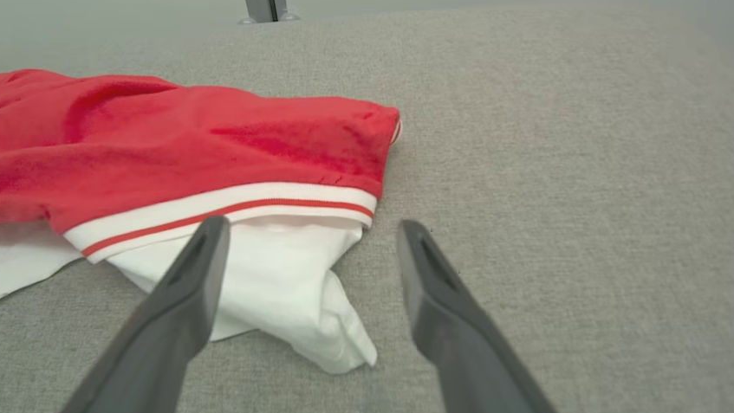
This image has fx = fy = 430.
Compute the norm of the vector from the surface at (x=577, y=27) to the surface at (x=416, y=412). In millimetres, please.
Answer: 336 millimetres
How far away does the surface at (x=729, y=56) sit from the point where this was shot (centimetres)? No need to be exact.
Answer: 33 centimetres
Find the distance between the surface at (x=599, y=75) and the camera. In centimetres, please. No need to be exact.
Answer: 31 centimetres
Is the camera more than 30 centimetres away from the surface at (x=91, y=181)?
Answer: No
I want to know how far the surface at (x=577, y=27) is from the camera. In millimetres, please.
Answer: 362 millimetres
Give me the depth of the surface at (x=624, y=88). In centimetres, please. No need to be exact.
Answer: 30 centimetres
